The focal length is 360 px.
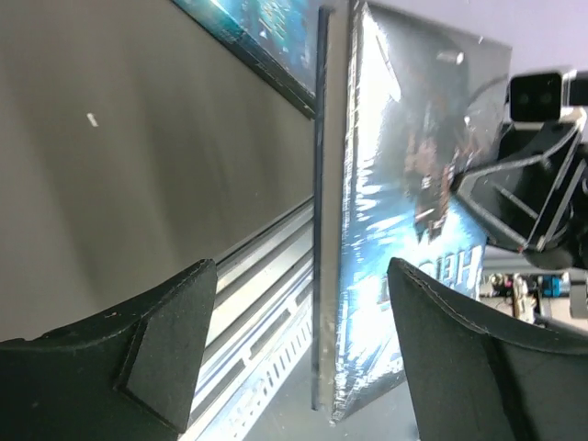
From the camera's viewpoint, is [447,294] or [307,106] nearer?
[447,294]

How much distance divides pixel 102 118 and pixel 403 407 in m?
0.642

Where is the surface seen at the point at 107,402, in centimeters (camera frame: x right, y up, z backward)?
(-3.6, -3.5, -6.8)

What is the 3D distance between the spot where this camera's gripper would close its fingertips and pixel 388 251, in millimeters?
67

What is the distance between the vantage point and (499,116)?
0.234 meters

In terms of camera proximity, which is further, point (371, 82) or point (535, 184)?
point (535, 184)

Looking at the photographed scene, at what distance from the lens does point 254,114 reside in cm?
34.7

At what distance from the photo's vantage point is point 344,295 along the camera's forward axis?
18.6 centimetres

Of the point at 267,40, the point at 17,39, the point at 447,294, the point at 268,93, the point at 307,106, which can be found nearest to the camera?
the point at 447,294

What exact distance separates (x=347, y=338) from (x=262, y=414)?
173mm

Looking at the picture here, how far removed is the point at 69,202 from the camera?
19.9 cm

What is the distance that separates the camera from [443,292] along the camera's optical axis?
0.104 meters

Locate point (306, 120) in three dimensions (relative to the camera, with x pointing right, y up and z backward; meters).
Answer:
(0.009, 0.121, -0.434)

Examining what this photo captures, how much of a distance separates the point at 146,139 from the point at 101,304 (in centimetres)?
11.2

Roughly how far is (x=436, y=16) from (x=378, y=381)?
66.6 cm

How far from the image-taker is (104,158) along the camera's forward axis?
0.219m

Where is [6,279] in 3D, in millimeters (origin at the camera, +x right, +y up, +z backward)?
(-142, -28, -172)

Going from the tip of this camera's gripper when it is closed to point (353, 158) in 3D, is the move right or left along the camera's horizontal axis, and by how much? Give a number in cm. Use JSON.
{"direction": "right", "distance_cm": 2.5}

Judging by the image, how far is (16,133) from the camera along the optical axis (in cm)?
18.1

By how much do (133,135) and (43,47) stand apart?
0.065m

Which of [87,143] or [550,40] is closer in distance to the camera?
[87,143]

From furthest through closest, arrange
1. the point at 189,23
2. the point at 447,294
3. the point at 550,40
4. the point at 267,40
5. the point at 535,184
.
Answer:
the point at 550,40, the point at 267,40, the point at 189,23, the point at 535,184, the point at 447,294

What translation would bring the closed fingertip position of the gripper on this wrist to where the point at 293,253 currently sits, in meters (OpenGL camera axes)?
(-0.006, -0.015, -0.235)

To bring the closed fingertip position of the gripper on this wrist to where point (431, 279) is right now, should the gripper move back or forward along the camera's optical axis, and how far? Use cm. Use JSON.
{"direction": "back", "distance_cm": 3.3}

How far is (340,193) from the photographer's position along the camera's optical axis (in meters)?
0.170

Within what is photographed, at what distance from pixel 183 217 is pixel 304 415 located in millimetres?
245

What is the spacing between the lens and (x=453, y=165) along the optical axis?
215mm
